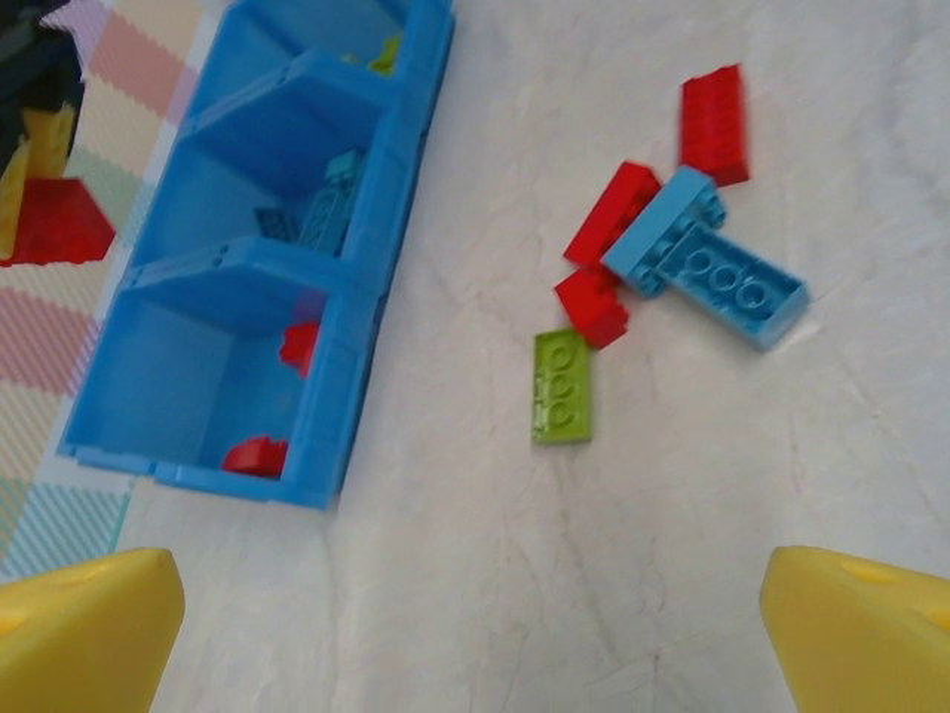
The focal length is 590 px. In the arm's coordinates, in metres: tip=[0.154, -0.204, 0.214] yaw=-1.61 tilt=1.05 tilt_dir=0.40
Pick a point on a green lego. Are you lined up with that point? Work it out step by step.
Green lego: at (561, 386)
Spot straight below the gripper: (759, 611)
Error right in the image ~ -0.077 m
Error up in the image ~ 0.117 m
Image right, in the arm's axes = (cos(yaw), sin(yaw)) = (cos(-1.61), sin(-1.61)) = (-0.039, -0.999)
Image up, in the arm's axes = (-sin(yaw), cos(yaw)) = (0.999, -0.039)
Move = error right * image right + error up * image up = -0.077 * (-0.039, -0.999) + 0.117 * (0.999, -0.039) = (0.120, 0.072) m
New position = tip + move = (0.154, -0.204) + (0.120, 0.072) = (0.274, -0.132) m
Distance to move = sqrt(0.120**2 + 0.072**2) = 0.140 m
Lined up (within 0.02 m)? 0.140 >= 0.02, so no
